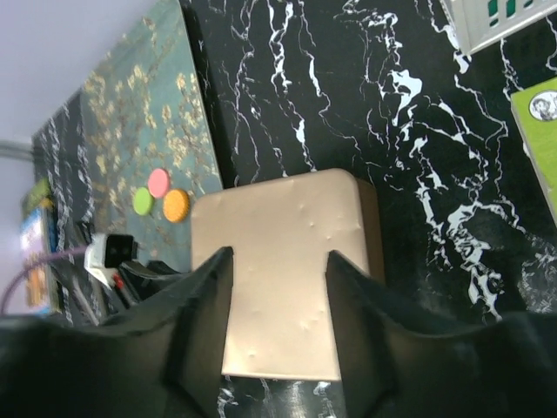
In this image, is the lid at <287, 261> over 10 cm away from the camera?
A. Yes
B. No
A
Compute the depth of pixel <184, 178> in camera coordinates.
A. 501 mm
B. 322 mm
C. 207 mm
A
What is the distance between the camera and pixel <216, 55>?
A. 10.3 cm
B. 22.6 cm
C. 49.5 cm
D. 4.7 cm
C
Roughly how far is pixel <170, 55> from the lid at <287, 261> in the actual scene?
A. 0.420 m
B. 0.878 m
A
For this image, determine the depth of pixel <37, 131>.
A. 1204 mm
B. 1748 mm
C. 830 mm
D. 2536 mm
C
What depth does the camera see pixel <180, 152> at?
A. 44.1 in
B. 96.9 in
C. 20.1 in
C
